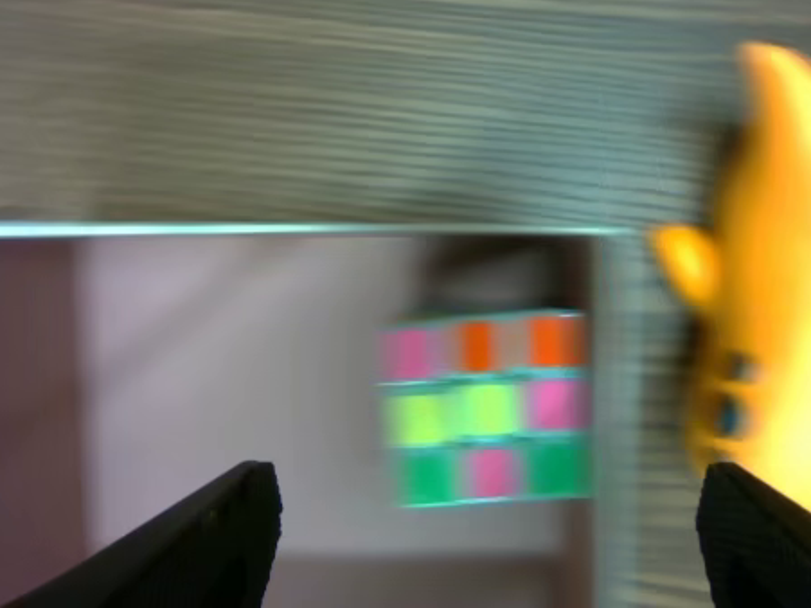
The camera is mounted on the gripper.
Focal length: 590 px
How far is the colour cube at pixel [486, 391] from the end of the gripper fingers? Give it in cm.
around 7.6 centimetres

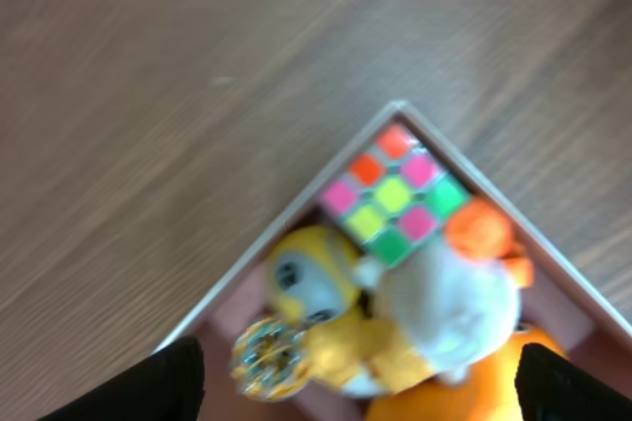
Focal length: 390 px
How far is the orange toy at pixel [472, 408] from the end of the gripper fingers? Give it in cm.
around 14.0 centimetres

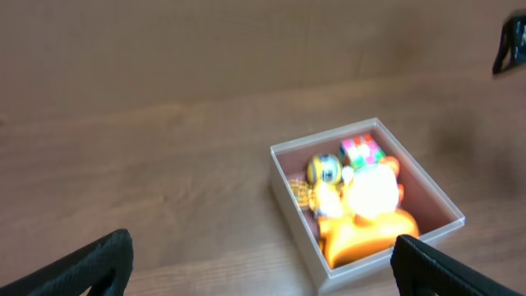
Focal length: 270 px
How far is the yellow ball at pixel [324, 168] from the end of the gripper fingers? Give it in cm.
around 34.5 centimetres

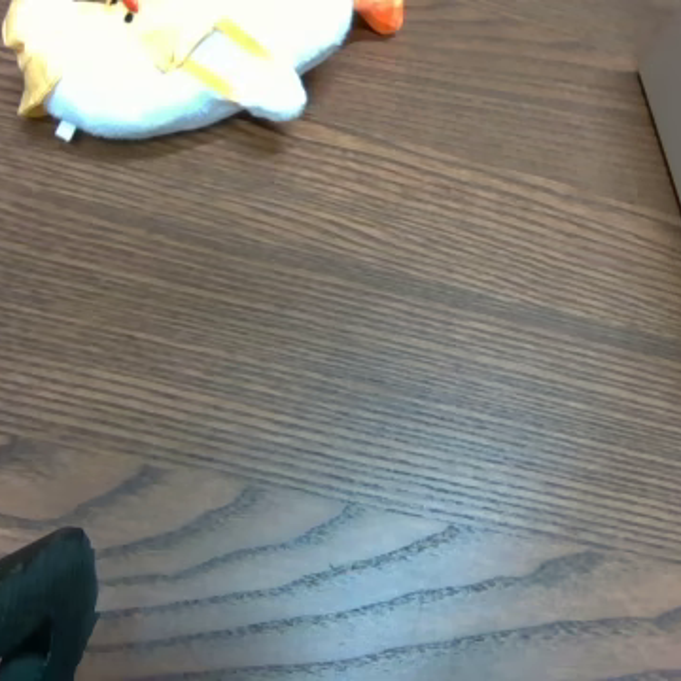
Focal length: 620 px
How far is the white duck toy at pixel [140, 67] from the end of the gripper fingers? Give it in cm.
around 19.7 centimetres

